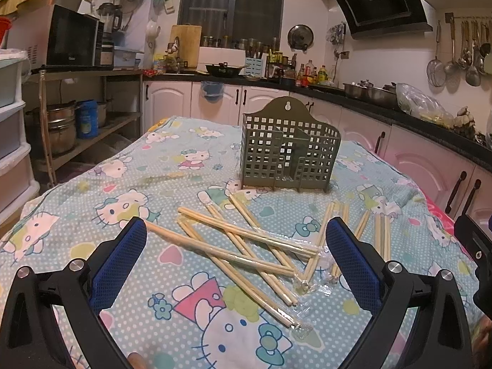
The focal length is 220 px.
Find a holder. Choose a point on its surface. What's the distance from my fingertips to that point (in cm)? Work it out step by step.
Where the fingertips would meet: at (233, 217), depth ≈ 13.1 cm
Holder: at (290, 151), depth ≈ 38.4 cm
Ahead = object depth − fingertip depth = 38.4 − 13.1 = 25.3 cm
Right of the fingertips ≈ 10.1 cm
Down from the fingertips ≈ -5.2 cm
Straight-line distance = √(ahead² + right² + down²) = √(25.3² + 10.1² + (-5.2)²) = 27.7 cm
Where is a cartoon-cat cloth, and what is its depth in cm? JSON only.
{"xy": [128, 179], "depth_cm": 35.6}
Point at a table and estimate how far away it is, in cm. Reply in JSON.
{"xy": [57, 218], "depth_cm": 21.8}
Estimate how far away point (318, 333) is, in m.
0.136
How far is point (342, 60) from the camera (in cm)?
179.6
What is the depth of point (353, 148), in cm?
72.4
